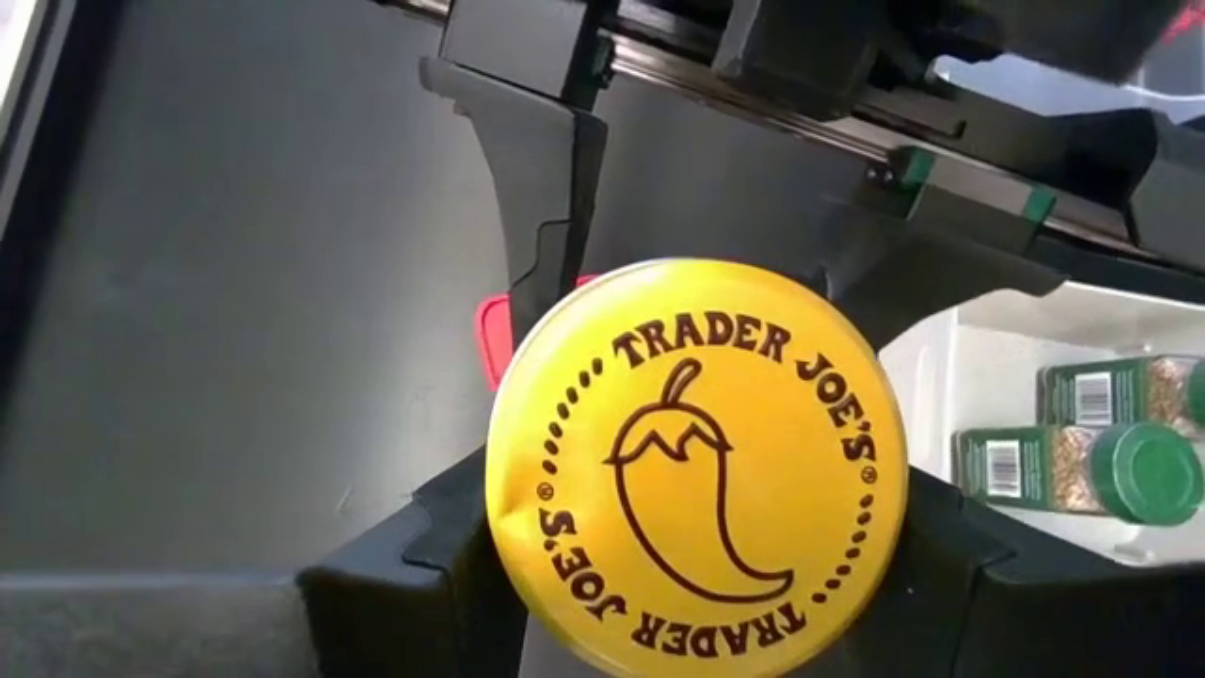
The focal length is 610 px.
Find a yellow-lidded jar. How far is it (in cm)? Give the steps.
Pixel: (697, 460)
Opposite edges: (488, 468), (906, 468)
Size in the image = 906 - 488 = 418 px
True size ~ 4.8 cm
Distance from the camera = focal length * true size / size in the image = 610 * 4.8 / 418 = 7.0 cm
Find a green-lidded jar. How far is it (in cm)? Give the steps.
Pixel: (1119, 471)
Opposite edges: (1078, 426), (1078, 513)
Size in the image = 513 - 426 = 87 px
True size ~ 4.0 cm
Distance from the camera = focal length * true size / size in the image = 610 * 4.0 / 87 = 28.0 cm
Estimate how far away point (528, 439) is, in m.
0.069
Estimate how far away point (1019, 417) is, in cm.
37.4
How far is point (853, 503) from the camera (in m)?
0.068
